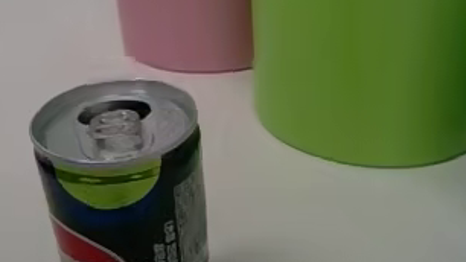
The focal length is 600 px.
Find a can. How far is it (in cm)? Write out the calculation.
Position in the image: (125, 232)
Edge pixels: (58, 247), (206, 222)
Apparent size = sqrt((206 - 58)^2 + (247 - 222)^2) = 150 px
Actual size: about 4.9 cm
Depth = focal length * actual size / apparent size = 600 * 4.9 / 150 = 19.6 cm
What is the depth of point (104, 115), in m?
0.19
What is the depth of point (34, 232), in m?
0.31
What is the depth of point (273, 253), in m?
0.29
